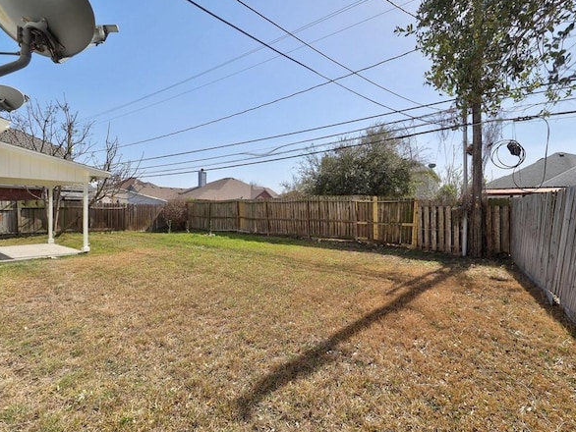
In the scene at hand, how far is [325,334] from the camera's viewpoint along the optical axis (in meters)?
3.40

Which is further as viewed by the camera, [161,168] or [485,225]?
[161,168]

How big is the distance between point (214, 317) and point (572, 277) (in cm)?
453

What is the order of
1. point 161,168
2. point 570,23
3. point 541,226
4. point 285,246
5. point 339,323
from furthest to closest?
point 161,168 → point 285,246 → point 541,226 → point 339,323 → point 570,23

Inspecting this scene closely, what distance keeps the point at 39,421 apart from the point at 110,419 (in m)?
0.48

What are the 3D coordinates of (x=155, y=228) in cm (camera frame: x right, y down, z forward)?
(-745, 68, 1695)

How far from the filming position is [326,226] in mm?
11229

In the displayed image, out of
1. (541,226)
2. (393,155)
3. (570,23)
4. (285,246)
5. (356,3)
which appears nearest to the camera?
(570,23)

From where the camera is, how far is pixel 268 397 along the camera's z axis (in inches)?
91.5

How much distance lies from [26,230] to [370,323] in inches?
647

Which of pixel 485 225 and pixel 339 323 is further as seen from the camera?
pixel 485 225

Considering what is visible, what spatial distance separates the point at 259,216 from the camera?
44.4 ft

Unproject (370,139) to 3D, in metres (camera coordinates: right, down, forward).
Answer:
(4.24, -3.93, 15.03)

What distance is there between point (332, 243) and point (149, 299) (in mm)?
6934

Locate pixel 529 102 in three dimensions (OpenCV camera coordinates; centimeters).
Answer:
(316, -148, 375)

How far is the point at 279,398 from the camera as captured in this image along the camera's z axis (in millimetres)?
2312

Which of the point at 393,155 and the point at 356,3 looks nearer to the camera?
the point at 356,3

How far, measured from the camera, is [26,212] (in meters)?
13.8

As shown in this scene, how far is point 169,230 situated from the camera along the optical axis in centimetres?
1579

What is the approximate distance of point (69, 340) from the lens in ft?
11.0

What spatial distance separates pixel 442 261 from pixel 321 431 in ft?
21.9

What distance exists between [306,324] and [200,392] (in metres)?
1.58

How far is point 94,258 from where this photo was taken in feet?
26.2
